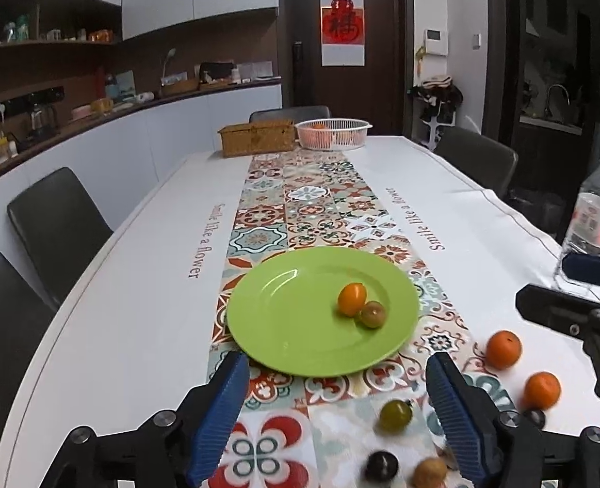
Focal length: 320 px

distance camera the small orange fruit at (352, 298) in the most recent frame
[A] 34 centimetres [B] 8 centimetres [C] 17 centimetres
A
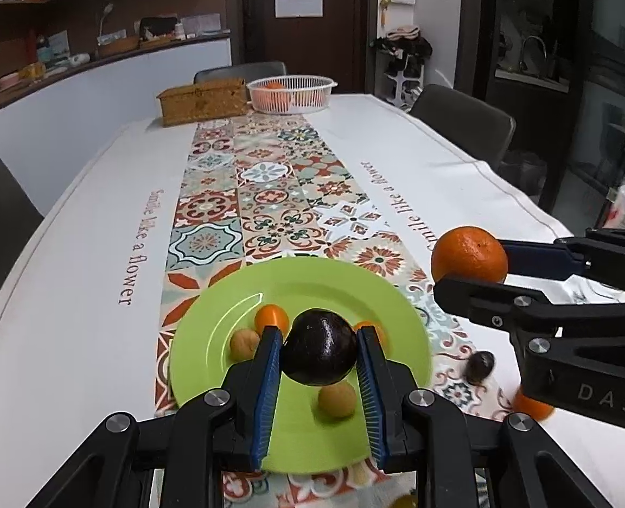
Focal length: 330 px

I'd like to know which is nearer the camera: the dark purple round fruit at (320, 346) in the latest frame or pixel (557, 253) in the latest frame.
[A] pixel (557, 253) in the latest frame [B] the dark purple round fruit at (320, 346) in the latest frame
B
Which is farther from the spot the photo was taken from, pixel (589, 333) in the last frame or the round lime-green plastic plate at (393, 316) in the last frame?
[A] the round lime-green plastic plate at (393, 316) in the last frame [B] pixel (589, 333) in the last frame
A
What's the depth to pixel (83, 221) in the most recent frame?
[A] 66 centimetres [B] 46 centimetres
B
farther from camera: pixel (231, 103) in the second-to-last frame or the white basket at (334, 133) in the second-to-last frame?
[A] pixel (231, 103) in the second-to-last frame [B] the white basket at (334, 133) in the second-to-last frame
A
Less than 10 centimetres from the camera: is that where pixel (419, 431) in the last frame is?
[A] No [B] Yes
B
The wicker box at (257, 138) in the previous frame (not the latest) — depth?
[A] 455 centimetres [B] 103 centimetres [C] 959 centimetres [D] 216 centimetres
B
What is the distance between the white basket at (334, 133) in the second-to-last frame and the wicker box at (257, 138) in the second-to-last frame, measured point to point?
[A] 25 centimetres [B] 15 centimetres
A
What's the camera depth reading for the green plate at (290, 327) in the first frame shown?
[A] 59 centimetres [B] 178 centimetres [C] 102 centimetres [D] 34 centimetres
D
